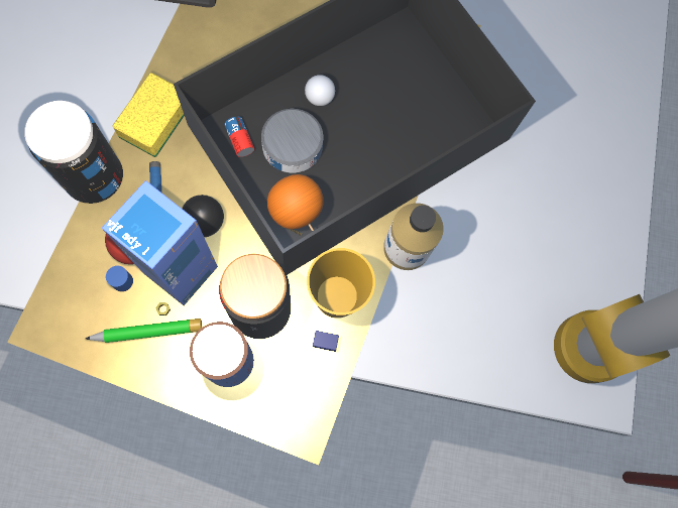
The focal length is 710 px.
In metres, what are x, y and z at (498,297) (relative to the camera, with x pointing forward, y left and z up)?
(0.961, -0.217, -0.059)

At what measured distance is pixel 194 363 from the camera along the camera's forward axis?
798 mm

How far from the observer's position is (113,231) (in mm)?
741

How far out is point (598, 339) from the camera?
32.66 inches

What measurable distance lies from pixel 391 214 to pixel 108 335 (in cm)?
40.9

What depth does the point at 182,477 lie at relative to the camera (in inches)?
64.11

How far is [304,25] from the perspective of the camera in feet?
3.081

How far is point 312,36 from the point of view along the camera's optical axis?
97.8 cm

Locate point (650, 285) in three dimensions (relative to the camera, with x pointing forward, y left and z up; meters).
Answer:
(1.808, -0.794, -0.081)

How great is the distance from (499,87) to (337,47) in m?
0.248

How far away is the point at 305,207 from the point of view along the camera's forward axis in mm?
887

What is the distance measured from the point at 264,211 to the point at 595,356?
0.468 meters

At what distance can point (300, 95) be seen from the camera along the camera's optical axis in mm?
1020

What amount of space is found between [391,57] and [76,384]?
1.112 meters

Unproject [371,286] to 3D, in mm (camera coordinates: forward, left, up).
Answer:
(863, -40, -40)

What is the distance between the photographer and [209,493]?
5.324 ft

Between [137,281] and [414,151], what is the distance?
42.2cm
